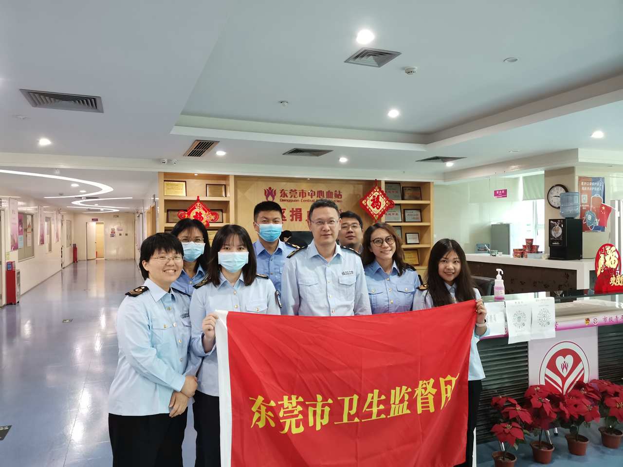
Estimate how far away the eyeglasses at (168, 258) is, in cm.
202.0
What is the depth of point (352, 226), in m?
2.93
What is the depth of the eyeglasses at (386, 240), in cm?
266.5
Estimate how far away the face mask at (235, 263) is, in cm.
212.0
